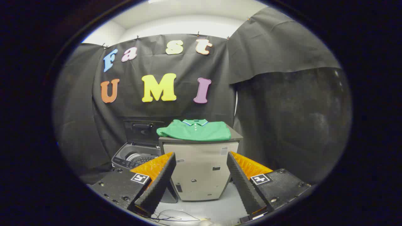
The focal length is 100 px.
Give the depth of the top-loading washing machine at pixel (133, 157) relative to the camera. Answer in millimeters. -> 559 mm.
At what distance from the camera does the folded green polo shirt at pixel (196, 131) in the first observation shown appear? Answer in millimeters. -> 514 mm.
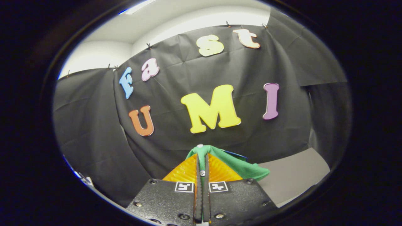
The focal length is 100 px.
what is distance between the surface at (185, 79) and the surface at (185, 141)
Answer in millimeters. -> 552 mm.
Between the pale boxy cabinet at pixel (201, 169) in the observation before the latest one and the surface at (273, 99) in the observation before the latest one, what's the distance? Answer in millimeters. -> 683 mm.
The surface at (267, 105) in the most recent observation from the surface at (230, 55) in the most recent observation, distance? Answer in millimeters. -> 490 mm.
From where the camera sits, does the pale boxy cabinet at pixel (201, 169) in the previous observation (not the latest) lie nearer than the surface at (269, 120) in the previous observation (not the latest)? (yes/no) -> Yes.
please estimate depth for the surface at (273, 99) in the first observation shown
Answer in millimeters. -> 582 mm.
